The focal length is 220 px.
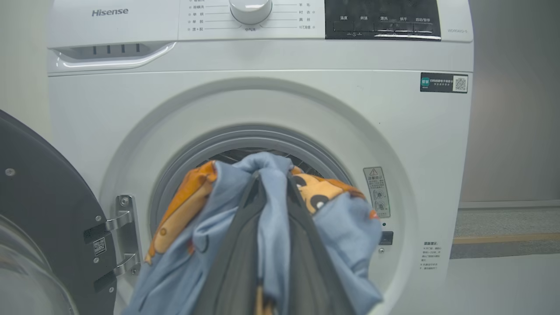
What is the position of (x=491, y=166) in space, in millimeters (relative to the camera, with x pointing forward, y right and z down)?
(1221, 1258, 73)

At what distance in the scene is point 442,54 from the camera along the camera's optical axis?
0.889 feet

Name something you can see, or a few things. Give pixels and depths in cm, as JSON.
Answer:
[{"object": "door hinge", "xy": [124, 236], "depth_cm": 33.4}]

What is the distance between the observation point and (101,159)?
290 millimetres

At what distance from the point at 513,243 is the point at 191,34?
1.594 meters

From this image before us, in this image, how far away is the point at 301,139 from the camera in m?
0.308

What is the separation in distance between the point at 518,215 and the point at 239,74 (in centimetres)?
177.0

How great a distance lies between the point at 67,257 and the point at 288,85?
335mm

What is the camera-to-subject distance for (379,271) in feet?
1.129

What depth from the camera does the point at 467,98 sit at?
277mm

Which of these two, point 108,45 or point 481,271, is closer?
point 108,45

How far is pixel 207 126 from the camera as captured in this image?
0.303 m

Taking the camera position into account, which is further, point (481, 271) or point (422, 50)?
point (481, 271)

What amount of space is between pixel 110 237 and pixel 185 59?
10.53 inches

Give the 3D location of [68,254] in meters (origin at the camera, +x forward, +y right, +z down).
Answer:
(0.243, -0.247, 0.119)

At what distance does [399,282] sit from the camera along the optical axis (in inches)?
13.13

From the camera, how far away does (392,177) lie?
0.312m
